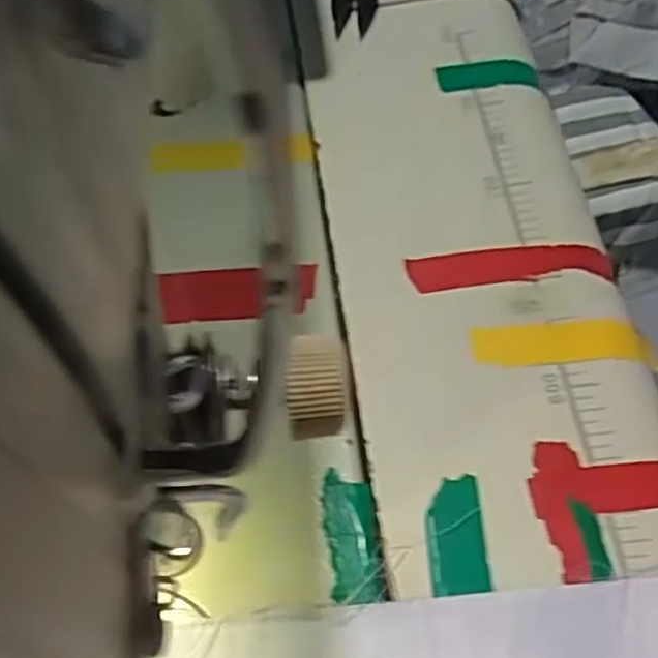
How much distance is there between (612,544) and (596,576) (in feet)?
0.043

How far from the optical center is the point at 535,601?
234mm

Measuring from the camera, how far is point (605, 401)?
0.921 ft

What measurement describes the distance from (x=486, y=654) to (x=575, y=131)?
69.9 cm

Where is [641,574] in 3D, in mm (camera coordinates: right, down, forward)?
(100, 81, 242)

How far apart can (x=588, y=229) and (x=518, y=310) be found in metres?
0.111

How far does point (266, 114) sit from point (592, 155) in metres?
0.515

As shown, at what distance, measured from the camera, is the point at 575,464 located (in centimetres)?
26.6

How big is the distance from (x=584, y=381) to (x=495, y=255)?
0.065 meters

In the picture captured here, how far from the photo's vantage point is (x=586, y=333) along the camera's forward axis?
0.297 meters

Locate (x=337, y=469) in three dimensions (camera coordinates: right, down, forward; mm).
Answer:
(3, 51, 263)

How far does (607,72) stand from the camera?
93.3cm

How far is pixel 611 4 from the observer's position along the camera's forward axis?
93.2 cm

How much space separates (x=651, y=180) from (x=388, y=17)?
467 mm

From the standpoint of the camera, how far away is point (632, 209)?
2.548 feet

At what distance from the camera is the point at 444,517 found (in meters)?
0.254

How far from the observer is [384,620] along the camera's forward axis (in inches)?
9.07

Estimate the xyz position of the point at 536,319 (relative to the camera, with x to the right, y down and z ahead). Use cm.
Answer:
(7.8, -0.1, 30.1)
